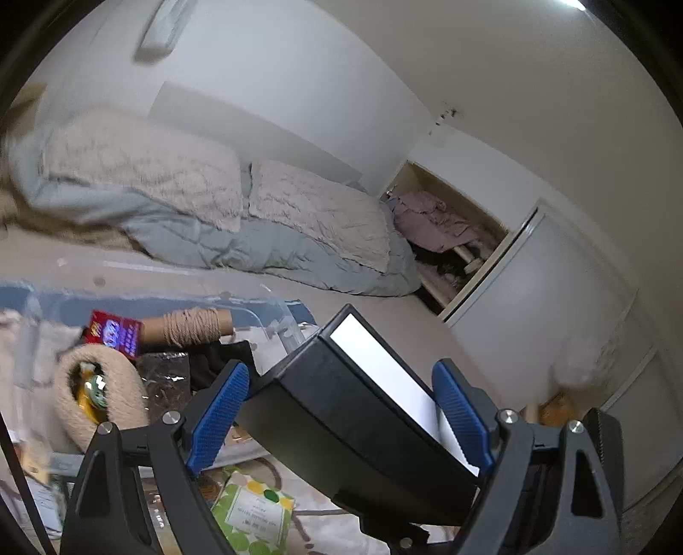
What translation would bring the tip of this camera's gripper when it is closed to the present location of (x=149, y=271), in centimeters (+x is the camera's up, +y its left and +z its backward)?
(6.3, 25.5, -15.5)

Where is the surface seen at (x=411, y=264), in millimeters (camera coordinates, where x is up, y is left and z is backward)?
(143, -375, -1320)

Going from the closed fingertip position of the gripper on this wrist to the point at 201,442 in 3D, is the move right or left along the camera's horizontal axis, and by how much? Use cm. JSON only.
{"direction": "left", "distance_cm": 4.4}

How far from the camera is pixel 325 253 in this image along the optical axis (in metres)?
0.984

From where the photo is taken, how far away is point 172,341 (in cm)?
31.5

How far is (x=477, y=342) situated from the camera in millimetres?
1172

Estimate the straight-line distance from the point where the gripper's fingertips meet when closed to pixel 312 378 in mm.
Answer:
39

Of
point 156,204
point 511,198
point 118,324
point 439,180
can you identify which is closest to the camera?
point 118,324

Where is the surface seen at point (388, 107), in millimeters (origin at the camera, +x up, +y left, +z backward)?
(997, -268, -1139)

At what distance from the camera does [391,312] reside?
43.82 inches

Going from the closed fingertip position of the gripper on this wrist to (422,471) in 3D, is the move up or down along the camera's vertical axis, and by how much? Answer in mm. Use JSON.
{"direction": "down", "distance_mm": 42}

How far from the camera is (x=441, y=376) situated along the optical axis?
0.343 ft

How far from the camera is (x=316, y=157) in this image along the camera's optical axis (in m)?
1.187

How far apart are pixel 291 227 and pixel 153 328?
639mm

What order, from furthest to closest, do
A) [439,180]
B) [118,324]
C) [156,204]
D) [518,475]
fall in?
[439,180] → [156,204] → [118,324] → [518,475]

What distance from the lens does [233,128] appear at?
2.840ft

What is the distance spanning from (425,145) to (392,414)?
168.0 centimetres

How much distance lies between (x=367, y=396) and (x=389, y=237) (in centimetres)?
119.4

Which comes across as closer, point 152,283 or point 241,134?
point 152,283

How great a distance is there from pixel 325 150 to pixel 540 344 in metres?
1.414

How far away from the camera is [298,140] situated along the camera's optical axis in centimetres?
106.3

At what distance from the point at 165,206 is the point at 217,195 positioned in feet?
0.521

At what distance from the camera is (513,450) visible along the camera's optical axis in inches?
2.13

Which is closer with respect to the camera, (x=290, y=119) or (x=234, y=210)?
(x=234, y=210)

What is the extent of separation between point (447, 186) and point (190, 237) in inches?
52.82

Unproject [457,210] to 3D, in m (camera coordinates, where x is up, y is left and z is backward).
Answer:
(0.499, -0.726, -1.435)

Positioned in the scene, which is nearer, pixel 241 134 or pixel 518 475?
pixel 518 475
